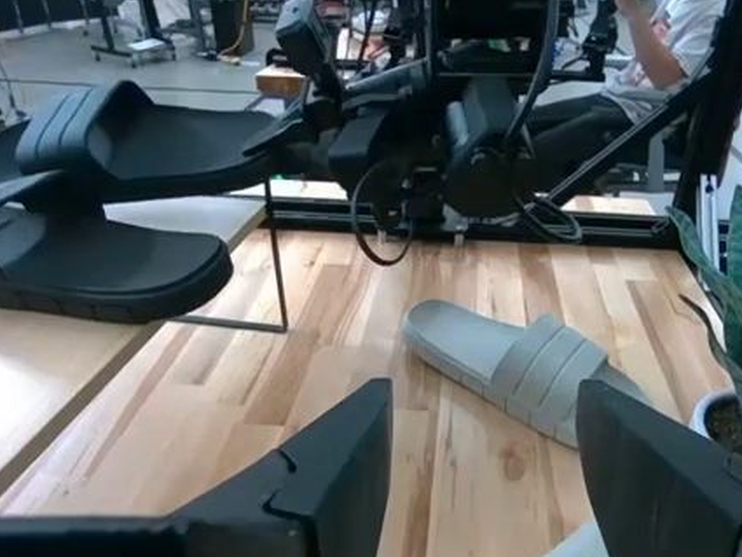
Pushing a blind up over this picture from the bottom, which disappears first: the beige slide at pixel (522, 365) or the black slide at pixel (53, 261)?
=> the beige slide
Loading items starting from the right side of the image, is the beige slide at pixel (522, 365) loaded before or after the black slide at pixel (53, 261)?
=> before
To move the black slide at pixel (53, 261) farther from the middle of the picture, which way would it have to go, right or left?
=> left
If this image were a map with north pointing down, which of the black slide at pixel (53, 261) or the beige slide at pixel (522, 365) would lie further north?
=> the beige slide
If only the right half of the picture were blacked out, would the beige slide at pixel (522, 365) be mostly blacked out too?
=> yes
